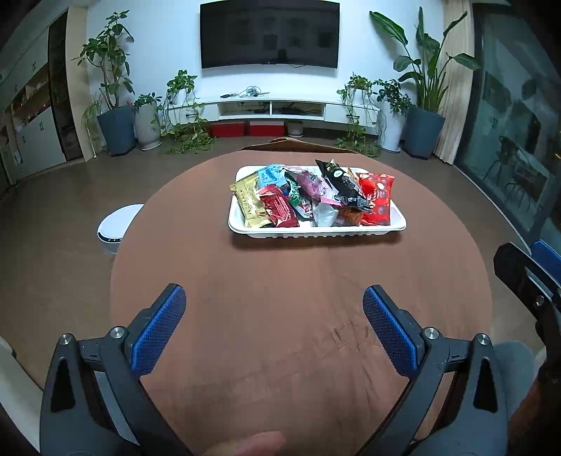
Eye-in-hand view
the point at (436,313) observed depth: 21.1cm
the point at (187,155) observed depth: 170.2cm
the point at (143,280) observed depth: 25.6cm
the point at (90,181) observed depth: 149.6cm
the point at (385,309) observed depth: 8.3cm
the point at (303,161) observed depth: 53.0cm
